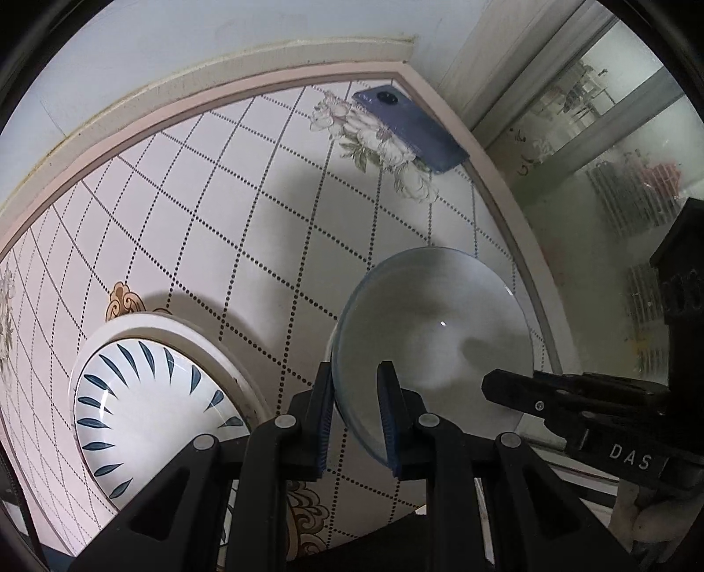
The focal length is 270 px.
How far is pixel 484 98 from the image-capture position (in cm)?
30.0

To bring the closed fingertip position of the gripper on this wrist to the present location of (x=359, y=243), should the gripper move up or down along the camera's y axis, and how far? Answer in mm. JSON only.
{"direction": "up", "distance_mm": 85}

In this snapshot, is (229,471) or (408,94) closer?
(229,471)

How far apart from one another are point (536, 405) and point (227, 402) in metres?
0.185

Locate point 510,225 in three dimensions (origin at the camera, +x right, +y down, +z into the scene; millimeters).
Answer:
(198, -92, 288)

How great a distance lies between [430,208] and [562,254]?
304mm

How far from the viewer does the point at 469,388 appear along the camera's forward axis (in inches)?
5.66

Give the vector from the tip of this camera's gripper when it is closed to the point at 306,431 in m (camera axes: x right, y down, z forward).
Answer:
(-0.014, 0.006, -0.056)

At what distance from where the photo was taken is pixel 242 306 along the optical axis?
0.691 ft

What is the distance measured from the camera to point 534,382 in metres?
0.110

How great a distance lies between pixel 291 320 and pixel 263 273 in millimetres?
47

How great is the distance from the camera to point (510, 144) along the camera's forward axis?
13.73 inches

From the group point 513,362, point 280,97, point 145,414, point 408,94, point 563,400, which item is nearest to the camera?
point 563,400

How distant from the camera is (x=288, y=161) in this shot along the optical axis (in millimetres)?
244

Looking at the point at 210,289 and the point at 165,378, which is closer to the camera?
the point at 165,378

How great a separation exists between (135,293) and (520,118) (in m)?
0.563

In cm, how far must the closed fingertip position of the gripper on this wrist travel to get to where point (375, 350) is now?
2.0

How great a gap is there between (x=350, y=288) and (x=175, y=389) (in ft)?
0.552

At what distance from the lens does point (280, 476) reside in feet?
0.186

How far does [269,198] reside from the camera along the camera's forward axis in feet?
0.762

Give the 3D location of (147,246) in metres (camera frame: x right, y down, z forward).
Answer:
(-0.199, -0.050, 0.200)

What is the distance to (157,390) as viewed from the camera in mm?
162

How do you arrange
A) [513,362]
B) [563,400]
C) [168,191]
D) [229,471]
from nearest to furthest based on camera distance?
[229,471], [563,400], [513,362], [168,191]

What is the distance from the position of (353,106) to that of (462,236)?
0.211 m

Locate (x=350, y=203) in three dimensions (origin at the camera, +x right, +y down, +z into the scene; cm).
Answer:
(-0.2, -9.1, 24.7)

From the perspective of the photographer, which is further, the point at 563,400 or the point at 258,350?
the point at 258,350

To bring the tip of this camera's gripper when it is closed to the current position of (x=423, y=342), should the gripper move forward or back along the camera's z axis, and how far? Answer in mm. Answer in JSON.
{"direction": "forward", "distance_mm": 22}
